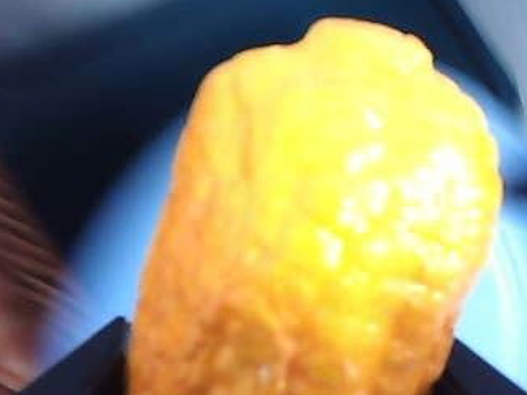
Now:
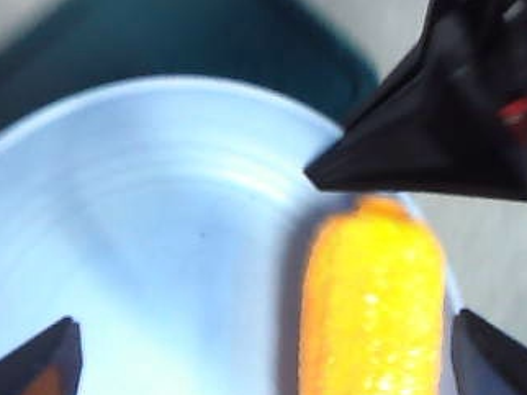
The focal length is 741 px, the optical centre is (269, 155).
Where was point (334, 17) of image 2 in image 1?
[492, 44]
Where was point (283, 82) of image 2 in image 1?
hidden
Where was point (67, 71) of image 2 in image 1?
[238, 26]
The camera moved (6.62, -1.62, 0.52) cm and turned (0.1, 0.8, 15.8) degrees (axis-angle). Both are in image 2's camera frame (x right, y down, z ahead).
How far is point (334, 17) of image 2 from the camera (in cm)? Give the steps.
Same point in image 1: (492, 44)
Lens distortion: small
Without the rotation = (492, 44) rotated by (-0.1, -0.8, -15.8) degrees = (443, -9)
Disparity in x = 443 - 334 = 109 px
Pixels from centre = 443 - 269 = 174 px
Depth = (focal length * move right - pixels from centre * move ahead) / disparity = (741 * 6.62 - 174 * 0.52) / 109 = (4905.42 - 90.48) / 109 = 4814.94 / 109 = 44.2 cm
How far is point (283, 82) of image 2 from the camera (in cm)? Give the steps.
Same point in image 1: hidden, so can't triangulate
Depth: about 42.3 cm
